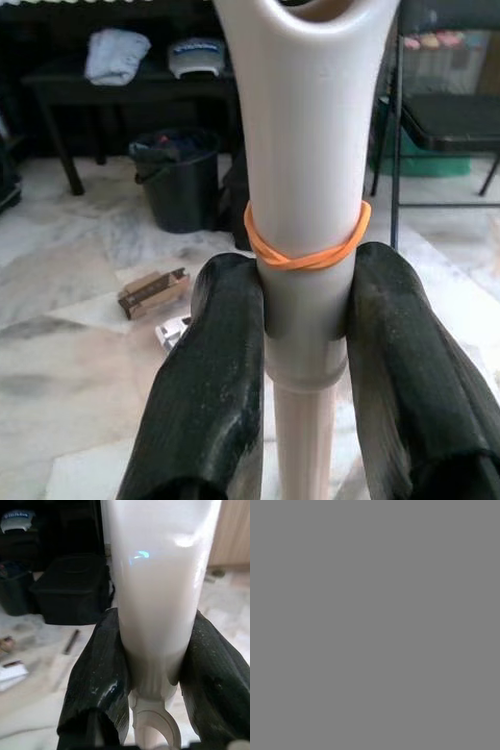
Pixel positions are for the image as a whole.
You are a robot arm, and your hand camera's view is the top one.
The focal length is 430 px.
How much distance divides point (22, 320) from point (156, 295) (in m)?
0.37

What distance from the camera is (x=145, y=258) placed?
1.33m

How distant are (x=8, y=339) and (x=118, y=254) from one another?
38.2 centimetres

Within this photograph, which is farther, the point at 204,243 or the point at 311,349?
the point at 204,243

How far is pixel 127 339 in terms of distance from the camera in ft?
3.53

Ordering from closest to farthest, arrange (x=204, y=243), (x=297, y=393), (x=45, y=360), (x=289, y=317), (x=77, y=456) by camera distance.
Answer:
(x=289, y=317)
(x=297, y=393)
(x=77, y=456)
(x=45, y=360)
(x=204, y=243)

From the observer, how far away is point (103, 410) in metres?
0.93

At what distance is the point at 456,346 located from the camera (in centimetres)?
6.9

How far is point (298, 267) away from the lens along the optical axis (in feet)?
0.25

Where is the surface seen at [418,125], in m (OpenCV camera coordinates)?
(0.428, -0.315, 1.051)

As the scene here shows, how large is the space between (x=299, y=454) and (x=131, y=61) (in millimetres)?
1414

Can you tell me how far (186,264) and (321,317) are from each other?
1228mm

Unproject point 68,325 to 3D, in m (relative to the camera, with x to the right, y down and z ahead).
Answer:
(-0.470, 0.196, 1.130)

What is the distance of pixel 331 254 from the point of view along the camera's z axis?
7.5 centimetres

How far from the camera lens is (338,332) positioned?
92 millimetres

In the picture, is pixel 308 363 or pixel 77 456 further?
pixel 77 456

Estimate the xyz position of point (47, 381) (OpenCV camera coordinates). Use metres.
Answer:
(-0.462, 0.299, 0.998)

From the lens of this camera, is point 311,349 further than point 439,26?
No

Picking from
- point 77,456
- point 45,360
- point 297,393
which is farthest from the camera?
point 45,360

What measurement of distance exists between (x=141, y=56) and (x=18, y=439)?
1131 millimetres

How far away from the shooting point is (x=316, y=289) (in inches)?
3.17

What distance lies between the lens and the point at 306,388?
10.4 cm
